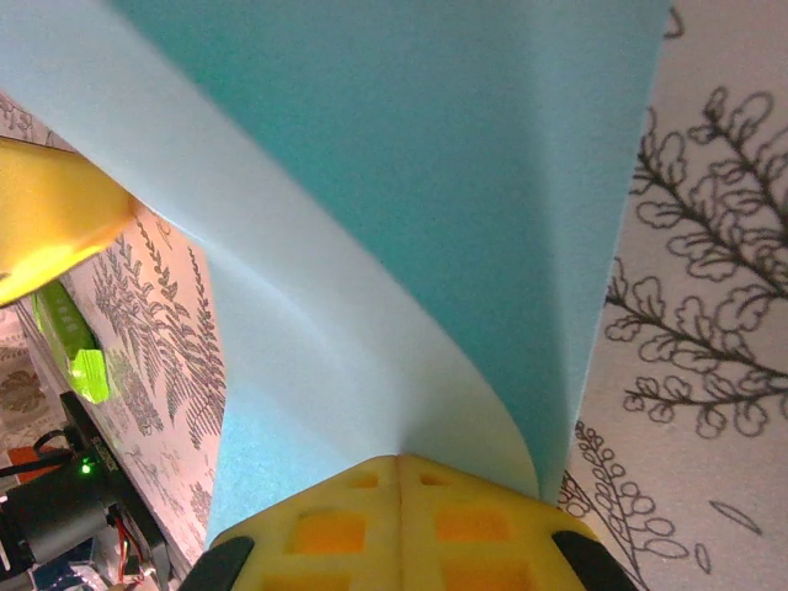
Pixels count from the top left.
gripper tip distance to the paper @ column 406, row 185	5.6 cm
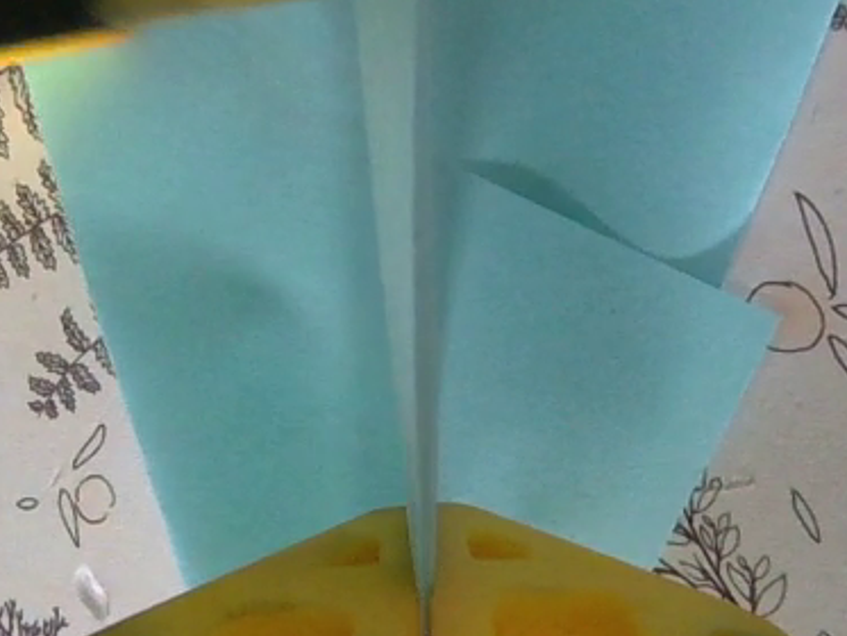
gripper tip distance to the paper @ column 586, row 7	6.2 cm
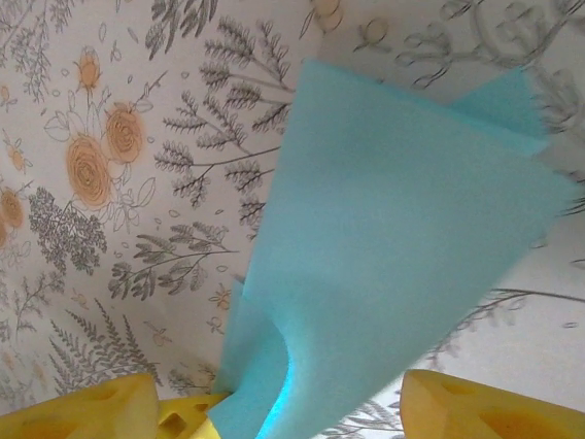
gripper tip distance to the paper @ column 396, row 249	7.0 cm
